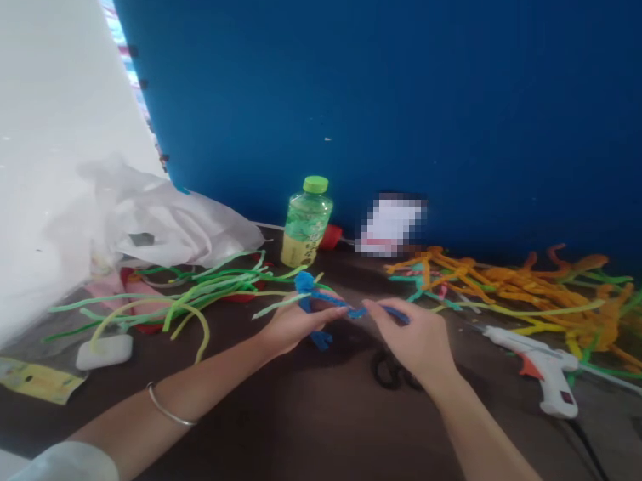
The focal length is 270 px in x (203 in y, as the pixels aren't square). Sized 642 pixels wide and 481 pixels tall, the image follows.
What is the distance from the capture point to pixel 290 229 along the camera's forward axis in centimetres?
39.9

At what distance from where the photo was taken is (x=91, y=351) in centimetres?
27.6

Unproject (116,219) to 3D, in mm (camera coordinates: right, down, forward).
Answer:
(-256, -35, 308)

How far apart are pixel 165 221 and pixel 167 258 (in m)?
0.072

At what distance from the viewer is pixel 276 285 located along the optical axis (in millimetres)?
438

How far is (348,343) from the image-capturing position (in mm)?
377

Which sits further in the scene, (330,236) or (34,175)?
(330,236)

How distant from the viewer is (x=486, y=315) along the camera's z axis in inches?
18.18

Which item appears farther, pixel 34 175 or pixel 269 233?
pixel 269 233

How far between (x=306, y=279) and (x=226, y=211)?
210 mm

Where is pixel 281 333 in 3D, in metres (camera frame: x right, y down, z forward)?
(-0.046, 0.141, 0.303)

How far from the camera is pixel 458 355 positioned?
0.391 meters

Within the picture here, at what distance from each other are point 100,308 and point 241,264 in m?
0.219

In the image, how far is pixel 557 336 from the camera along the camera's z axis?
45.6 centimetres

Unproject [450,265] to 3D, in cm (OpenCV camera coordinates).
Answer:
(22.0, 5.8, 50.5)

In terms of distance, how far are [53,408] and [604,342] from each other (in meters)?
0.679

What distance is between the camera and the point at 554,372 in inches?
14.93

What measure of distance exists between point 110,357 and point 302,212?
329 mm

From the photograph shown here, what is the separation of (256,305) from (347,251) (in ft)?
0.744

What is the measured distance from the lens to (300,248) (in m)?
0.424
